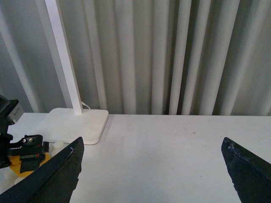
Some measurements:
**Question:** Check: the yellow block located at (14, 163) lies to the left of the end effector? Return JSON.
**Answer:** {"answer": true}

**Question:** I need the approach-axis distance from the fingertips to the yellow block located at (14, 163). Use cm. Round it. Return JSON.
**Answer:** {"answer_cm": 12}

